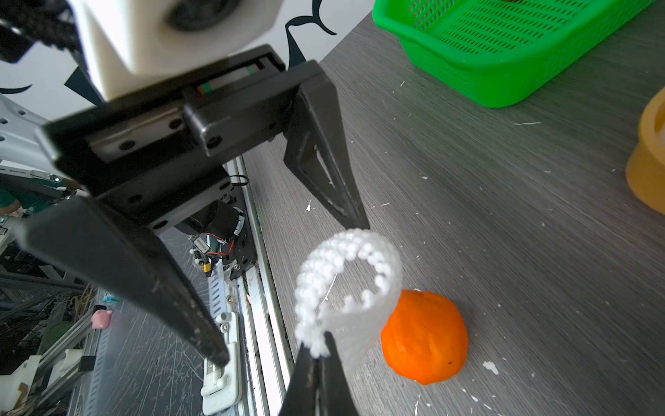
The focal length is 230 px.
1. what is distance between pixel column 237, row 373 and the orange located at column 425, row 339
10.3 inches
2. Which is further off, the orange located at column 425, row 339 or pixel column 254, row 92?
The orange located at column 425, row 339
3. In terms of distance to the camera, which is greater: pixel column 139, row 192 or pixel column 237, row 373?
Pixel column 237, row 373
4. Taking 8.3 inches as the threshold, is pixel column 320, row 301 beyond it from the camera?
No
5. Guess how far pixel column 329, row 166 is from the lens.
4.9 inches
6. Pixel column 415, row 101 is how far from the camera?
14.2 inches
